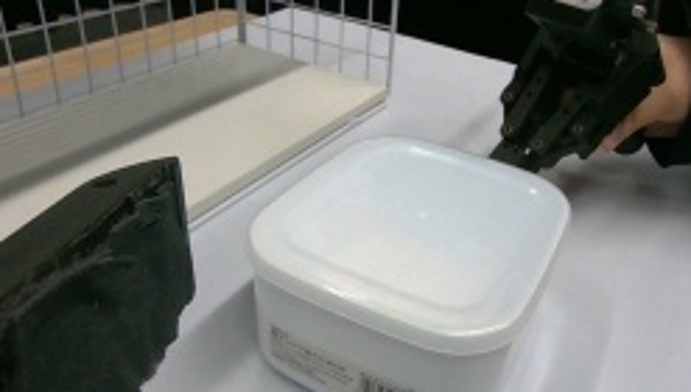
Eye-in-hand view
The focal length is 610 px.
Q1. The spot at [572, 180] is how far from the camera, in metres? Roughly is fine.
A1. 0.40m

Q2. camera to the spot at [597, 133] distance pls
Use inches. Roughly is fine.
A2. 12in

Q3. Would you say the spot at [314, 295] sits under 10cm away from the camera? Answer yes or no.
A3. No

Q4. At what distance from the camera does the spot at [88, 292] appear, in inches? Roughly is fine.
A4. 3in

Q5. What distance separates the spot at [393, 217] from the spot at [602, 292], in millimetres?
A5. 137mm

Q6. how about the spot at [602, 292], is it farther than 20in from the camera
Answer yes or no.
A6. No

